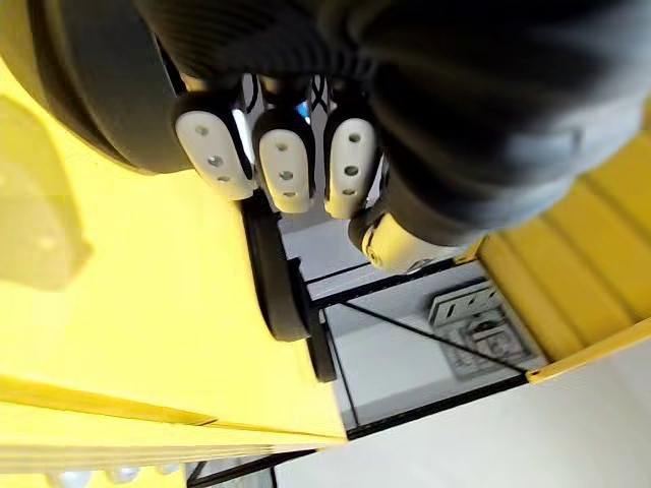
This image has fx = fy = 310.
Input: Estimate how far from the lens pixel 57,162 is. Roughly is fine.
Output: 102 millimeters
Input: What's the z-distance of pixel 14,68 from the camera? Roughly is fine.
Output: 103 millimeters
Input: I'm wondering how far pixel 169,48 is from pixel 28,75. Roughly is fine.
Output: 83 millimeters
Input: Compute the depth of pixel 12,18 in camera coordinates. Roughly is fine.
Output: 99 millimeters
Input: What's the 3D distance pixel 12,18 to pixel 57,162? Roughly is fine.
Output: 50 millimeters
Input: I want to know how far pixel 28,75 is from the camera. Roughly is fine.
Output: 105 millimeters
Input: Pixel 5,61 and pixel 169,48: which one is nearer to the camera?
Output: pixel 169,48
